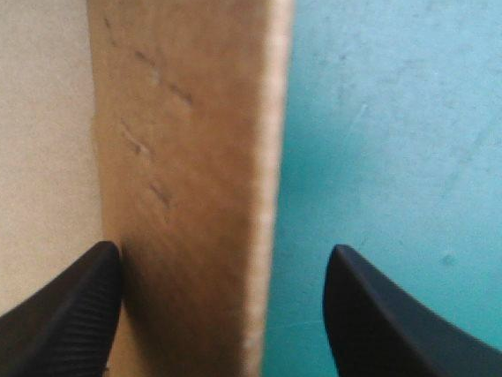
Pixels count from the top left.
**Question:** The brown board @ <176, 215> is on the left or the right of the end effector?
**Answer:** The answer is left.

**Question:** Which direction, up or down in its own view, must the hand go to point right at the brown board @ <176, 215>?
**Answer:** I'd say up.

**Question:** What's the distance from my viewpoint to the brown board @ <176, 215>? Answer in millimetres.
**Answer:** It's about 95 mm away.

